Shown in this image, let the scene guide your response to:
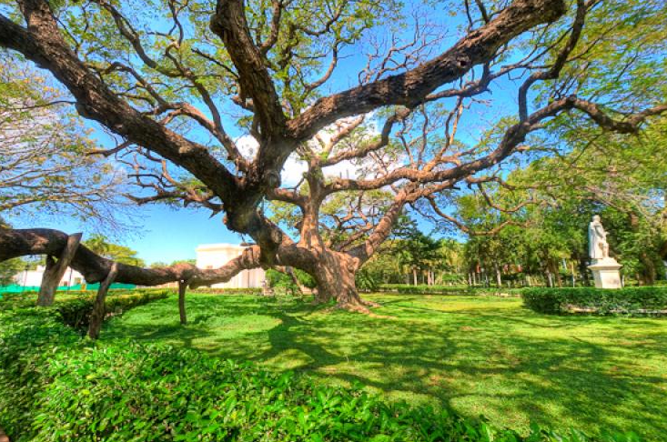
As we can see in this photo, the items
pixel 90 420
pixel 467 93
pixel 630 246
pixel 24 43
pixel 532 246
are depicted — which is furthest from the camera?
pixel 532 246

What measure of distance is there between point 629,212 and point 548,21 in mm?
7557

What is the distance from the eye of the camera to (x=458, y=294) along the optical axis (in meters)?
27.3

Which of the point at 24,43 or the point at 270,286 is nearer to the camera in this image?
the point at 24,43

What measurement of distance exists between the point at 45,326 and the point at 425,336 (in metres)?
7.19

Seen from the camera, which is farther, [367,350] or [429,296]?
[429,296]

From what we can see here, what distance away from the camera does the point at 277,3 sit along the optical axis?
6.46 meters

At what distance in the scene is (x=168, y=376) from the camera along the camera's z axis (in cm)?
229

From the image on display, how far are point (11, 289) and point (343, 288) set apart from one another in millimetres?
47888

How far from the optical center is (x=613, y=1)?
19.5 ft

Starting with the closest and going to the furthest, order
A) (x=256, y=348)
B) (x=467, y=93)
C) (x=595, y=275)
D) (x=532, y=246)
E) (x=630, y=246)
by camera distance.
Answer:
(x=467, y=93)
(x=256, y=348)
(x=595, y=275)
(x=630, y=246)
(x=532, y=246)

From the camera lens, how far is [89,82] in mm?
3532

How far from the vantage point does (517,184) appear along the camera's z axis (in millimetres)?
11793

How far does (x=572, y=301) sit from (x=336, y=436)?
13.6m

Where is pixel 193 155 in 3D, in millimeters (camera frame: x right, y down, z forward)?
(-1978, -916, 4061)

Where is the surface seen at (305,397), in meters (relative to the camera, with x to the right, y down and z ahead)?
(-0.20, 1.22, 2.01)

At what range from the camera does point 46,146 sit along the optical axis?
1109 centimetres

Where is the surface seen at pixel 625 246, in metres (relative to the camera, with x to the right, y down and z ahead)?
(20.88, 1.79, 21.55)

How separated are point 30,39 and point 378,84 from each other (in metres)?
4.23

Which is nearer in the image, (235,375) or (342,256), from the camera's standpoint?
(235,375)

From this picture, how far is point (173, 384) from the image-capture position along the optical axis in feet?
7.22

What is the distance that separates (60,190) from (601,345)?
18.2 m

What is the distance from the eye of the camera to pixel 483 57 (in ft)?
12.4
